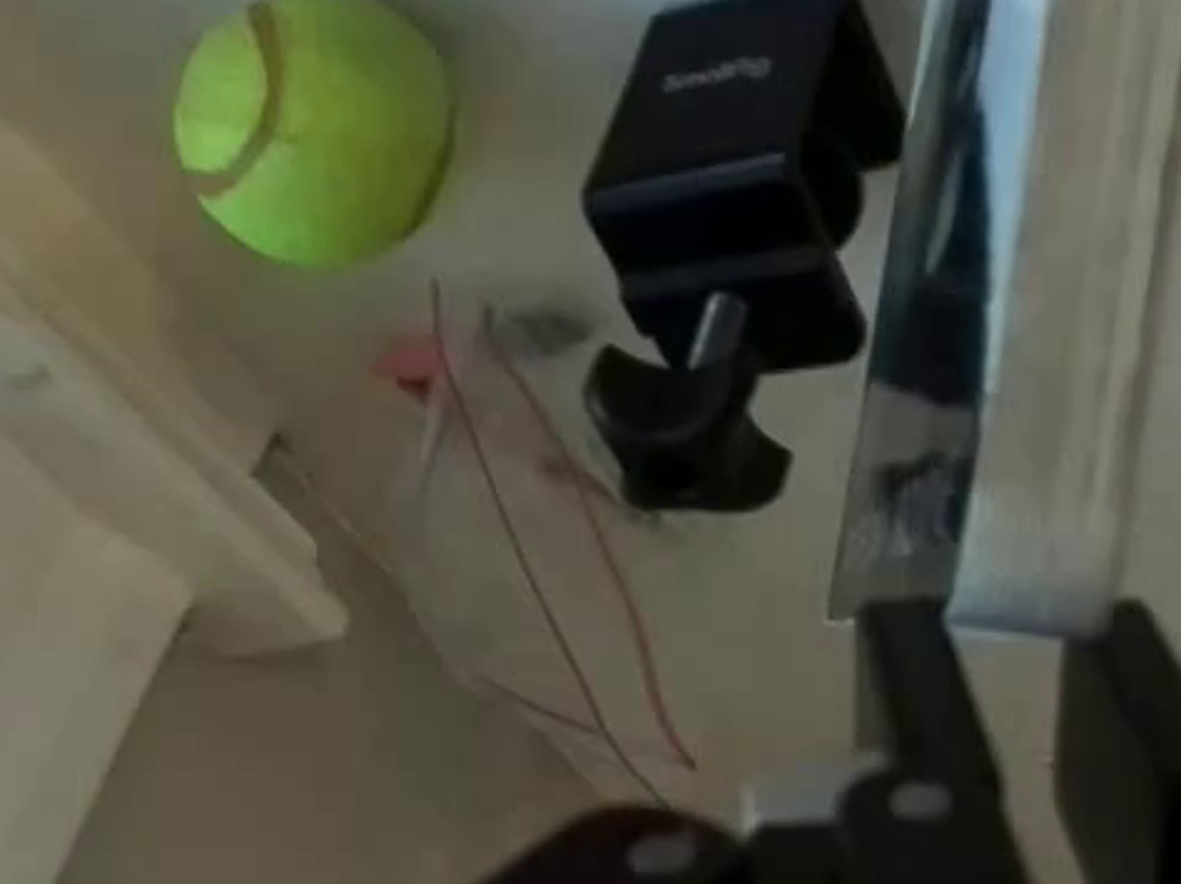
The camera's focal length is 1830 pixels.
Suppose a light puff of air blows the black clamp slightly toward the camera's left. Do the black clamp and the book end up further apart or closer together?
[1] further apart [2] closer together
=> [1]
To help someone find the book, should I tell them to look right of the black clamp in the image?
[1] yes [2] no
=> [1]
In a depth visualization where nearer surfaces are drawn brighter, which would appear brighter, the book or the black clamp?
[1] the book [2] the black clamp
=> [1]
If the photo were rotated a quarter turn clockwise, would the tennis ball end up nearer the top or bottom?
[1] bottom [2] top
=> [2]
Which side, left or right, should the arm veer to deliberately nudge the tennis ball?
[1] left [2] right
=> [1]
